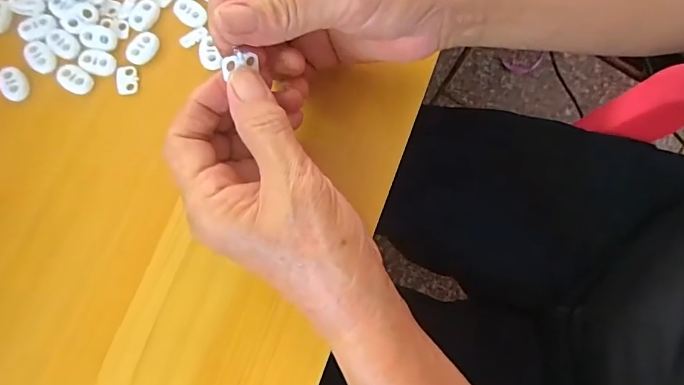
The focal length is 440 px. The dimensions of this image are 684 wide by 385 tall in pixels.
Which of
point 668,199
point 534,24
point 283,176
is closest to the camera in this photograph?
point 283,176

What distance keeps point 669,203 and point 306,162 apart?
1.059 feet

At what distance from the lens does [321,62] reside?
0.27 meters

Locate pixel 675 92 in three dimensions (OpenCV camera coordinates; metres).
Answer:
(0.271, -0.082, 0.362)

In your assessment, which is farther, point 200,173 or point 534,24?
point 534,24

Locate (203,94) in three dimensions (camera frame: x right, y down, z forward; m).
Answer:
(-0.064, -0.045, 0.207)

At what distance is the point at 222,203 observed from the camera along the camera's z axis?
0.637ft

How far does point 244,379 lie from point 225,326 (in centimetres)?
3.1

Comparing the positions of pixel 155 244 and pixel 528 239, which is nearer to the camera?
pixel 155 244

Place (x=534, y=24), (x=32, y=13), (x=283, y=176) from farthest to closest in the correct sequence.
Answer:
(x=32, y=13) > (x=534, y=24) > (x=283, y=176)

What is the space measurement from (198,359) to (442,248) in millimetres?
248

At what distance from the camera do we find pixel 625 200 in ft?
1.23

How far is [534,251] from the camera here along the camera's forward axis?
396mm

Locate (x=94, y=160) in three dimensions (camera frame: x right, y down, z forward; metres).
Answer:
(-0.148, -0.019, 0.267)

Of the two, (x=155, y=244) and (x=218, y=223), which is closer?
(x=218, y=223)

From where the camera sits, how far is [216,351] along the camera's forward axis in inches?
9.84

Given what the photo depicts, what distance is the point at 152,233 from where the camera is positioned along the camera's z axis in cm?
26.4

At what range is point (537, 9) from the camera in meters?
0.24

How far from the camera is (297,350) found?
0.857 feet

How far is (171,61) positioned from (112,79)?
0.04 metres

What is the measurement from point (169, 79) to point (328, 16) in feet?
0.42

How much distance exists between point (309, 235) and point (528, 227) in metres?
0.28

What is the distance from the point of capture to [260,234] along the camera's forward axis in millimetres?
192
